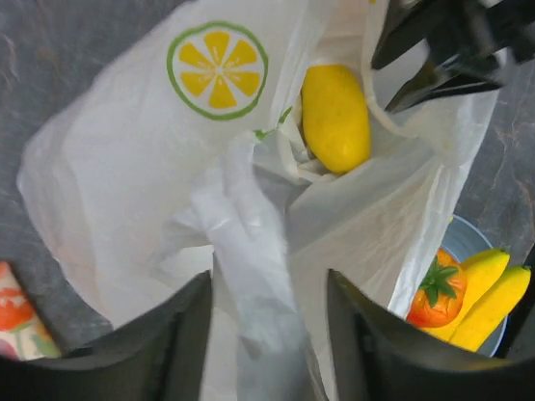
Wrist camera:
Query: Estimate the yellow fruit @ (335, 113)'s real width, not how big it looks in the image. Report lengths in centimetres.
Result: Close to 6.4 cm.
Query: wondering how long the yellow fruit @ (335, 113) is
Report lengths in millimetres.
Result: 106 mm or so.
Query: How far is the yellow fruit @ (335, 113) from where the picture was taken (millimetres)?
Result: The camera is 360 mm from the yellow fruit @ (335, 113).
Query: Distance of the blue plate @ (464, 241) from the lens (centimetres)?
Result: 42.3 cm.
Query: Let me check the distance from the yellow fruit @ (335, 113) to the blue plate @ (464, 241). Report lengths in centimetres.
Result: Roughly 20.8 cm.
